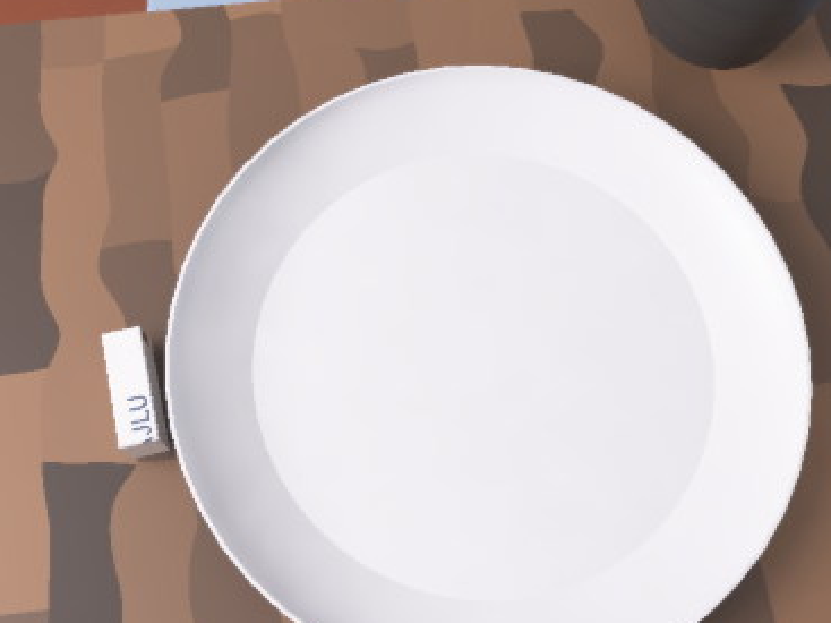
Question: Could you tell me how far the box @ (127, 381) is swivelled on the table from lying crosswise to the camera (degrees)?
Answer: 76

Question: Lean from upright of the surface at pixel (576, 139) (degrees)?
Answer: 62

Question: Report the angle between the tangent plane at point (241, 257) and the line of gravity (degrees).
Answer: 61

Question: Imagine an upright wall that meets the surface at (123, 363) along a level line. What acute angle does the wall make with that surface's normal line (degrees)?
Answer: 0

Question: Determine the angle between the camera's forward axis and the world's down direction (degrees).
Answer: 18

